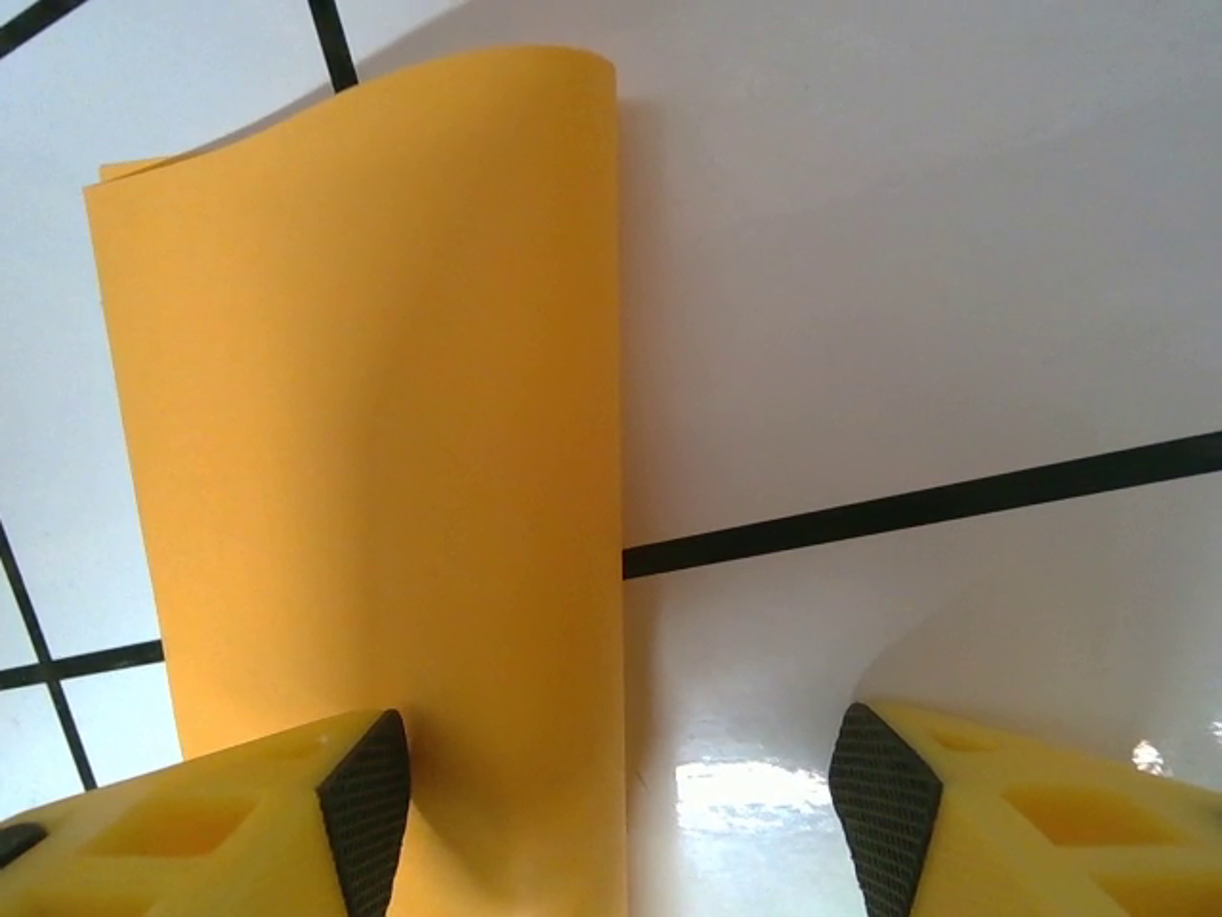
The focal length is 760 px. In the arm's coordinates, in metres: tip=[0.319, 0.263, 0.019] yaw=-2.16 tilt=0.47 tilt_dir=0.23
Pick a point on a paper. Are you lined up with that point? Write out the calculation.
Paper: pixel (363, 297)
Spot straight below the gripper: (631, 739)
Error right in the image ≈ -0.034 m
Error up in the image ≈ 0.056 m
Image right, in the arm's axes = (cos(yaw), sin(yaw)) = (cos(-2.16), sin(-2.16)) = (-0.556, -0.831)
Image up, in the arm's axes = (-sin(yaw), cos(yaw)) = (0.831, -0.556)
Move = error right * image right + error up * image up = -0.034 * (-0.556, -0.831) + 0.056 * (0.831, -0.556) = (0.065, -0.003) m
Target = tip + move = (0.319, 0.263) + (0.065, -0.003) = (0.384, 0.260) m
Distance to move = sqrt(0.065^2 + (-0.003)^2) = 0.065 m
Lined up (within 0.02 m)? 0.065 >= 0.02, so no
